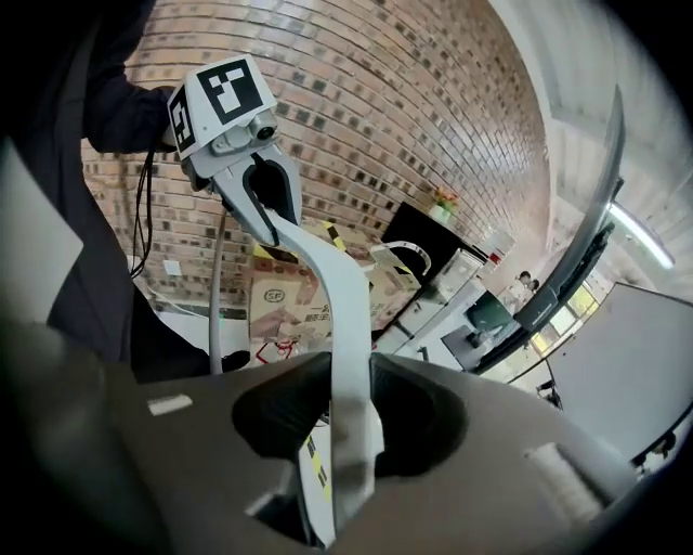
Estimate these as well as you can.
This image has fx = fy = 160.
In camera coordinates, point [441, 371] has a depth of 6.3 centimetres.
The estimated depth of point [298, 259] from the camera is 40.6 centimetres.
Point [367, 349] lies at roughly 10.3 centimetres from the camera.
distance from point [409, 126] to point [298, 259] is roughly 71.2 centimetres
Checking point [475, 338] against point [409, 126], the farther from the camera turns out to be point [475, 338].
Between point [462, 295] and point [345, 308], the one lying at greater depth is point [462, 295].
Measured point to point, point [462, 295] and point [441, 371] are 128.5 centimetres apart.
